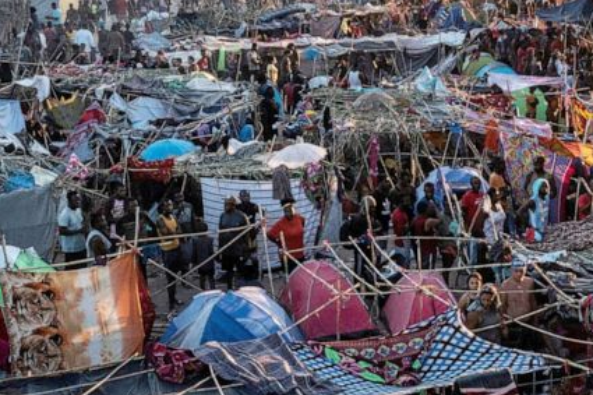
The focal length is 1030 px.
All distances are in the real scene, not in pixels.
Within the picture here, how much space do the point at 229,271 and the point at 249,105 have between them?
5549mm

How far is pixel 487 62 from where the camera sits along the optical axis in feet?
69.1

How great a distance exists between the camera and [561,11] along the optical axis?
23.7 metres

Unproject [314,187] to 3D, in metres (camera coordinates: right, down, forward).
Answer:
(0.25, -0.13, 13.71)

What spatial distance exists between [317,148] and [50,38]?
16.1 m

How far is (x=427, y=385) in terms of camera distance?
799 centimetres

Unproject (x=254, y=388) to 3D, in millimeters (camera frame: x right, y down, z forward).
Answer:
(-318, 1485, 8110)

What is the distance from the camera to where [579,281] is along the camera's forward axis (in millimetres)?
9577

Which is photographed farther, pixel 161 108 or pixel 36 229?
pixel 161 108

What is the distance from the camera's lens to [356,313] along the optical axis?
994cm

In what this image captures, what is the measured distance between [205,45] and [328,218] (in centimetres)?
1076

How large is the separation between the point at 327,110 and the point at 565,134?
389 cm

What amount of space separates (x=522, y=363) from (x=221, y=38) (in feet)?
60.8

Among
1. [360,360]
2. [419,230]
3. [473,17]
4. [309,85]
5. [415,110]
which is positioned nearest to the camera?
[360,360]

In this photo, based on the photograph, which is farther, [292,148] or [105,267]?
[292,148]

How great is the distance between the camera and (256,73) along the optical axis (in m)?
21.9

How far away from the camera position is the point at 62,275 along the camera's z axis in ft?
31.1

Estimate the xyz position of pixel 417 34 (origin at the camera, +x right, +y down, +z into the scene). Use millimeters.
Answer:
(3232, -4343, 27127)

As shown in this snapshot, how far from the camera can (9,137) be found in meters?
17.2

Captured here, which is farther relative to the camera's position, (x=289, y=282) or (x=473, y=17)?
(x=473, y=17)

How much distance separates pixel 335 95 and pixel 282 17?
34.4ft

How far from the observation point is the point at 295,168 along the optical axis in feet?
44.1

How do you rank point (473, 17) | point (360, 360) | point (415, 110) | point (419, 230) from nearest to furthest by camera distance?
point (360, 360), point (419, 230), point (415, 110), point (473, 17)
